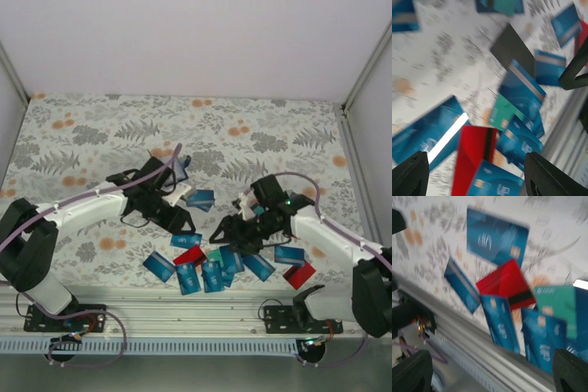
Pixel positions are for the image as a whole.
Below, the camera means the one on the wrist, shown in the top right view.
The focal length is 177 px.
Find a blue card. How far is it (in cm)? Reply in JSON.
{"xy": [426, 133], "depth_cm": 17.7}
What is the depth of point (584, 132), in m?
0.34
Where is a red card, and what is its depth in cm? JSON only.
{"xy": [473, 151], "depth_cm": 20.7}
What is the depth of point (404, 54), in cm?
16.5
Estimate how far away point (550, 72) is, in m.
0.29
